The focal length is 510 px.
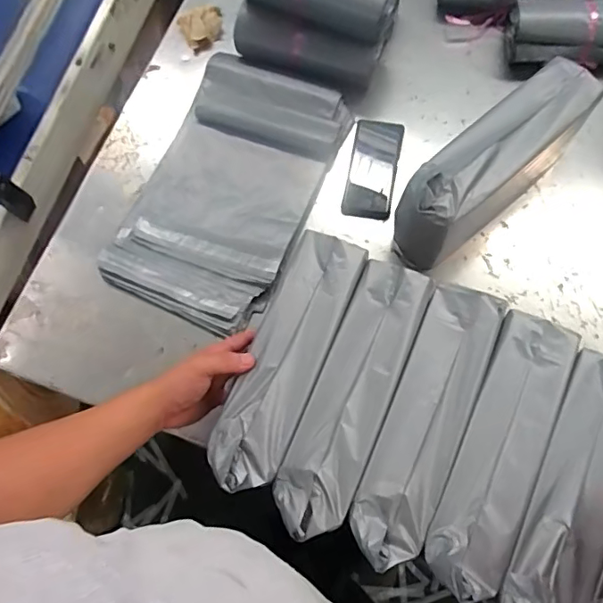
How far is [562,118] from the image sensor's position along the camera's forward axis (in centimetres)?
68.5

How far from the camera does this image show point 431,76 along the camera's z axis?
88.9cm

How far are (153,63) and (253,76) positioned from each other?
0.619 ft

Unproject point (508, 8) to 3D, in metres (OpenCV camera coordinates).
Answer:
(0.359, -0.502, 0.893)

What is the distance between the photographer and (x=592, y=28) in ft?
2.678

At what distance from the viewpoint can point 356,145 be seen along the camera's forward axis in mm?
850

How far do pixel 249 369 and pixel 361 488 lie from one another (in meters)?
0.185

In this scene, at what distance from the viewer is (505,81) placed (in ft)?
2.845

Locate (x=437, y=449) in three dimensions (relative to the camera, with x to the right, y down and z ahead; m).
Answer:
(0.149, 0.162, 0.538)

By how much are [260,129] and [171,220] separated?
20.9cm

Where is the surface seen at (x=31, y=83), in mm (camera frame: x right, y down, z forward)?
(-540, -436, 1099)

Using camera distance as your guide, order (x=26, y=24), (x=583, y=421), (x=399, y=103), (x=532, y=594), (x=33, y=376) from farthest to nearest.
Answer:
1. (x=26, y=24)
2. (x=399, y=103)
3. (x=33, y=376)
4. (x=583, y=421)
5. (x=532, y=594)

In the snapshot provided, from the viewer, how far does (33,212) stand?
1078 mm

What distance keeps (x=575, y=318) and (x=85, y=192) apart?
2.594 ft

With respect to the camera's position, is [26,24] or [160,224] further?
[26,24]

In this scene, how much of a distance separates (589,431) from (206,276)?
1.807 ft

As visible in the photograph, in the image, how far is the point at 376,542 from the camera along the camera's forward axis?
500 millimetres

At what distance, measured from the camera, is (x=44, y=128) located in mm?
1076

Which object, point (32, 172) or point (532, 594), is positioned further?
point (32, 172)

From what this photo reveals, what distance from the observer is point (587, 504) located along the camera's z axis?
1.669 feet

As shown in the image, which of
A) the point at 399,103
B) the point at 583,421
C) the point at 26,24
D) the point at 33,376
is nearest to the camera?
the point at 583,421

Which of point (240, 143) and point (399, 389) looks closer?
point (399, 389)

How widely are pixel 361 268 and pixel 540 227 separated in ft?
1.105
